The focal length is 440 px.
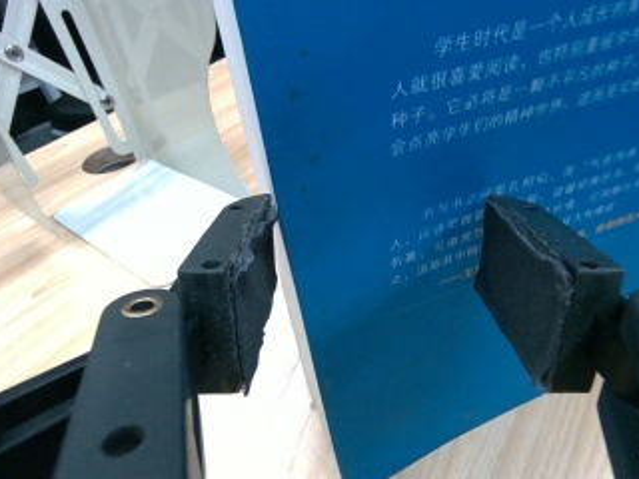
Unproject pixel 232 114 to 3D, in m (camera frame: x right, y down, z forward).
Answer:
(-0.082, -0.120, 0.422)

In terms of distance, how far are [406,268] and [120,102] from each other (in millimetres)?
296

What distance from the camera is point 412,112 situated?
3.72 inches

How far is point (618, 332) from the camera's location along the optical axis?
0.070 metres

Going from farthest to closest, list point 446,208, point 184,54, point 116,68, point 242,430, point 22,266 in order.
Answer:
point 116,68
point 22,266
point 184,54
point 242,430
point 446,208

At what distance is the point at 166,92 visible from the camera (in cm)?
29.0

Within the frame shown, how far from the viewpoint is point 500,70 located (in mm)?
95

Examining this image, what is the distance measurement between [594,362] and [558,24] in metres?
0.073

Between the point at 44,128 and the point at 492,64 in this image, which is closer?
the point at 492,64

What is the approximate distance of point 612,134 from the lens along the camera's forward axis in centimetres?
11.5

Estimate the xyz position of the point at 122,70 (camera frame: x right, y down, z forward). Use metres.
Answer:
(-0.135, -0.117, 0.308)

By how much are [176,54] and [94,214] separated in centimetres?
12.9

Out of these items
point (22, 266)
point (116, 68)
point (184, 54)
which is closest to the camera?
point (184, 54)

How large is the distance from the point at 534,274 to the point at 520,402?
117 millimetres

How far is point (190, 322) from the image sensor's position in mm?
76

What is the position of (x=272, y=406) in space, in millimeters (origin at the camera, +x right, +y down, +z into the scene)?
(-20, 73, 191)

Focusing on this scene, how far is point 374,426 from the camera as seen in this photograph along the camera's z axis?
0.477 feet

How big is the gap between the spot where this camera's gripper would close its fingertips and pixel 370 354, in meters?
0.036

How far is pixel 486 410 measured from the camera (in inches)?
6.56

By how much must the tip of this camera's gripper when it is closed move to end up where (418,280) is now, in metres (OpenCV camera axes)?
(0.010, 0.009, 0.009)

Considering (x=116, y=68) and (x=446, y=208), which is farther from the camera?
(x=116, y=68)

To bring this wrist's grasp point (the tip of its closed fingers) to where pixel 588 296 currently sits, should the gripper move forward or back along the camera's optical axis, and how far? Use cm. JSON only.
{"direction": "back", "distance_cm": 3.8}

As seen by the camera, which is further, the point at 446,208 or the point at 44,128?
the point at 44,128

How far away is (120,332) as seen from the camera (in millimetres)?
67

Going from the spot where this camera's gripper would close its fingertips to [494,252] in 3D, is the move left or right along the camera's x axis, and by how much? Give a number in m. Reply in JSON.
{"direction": "right", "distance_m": 0.023}

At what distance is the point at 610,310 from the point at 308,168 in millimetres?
64

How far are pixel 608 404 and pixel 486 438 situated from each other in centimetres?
10.9
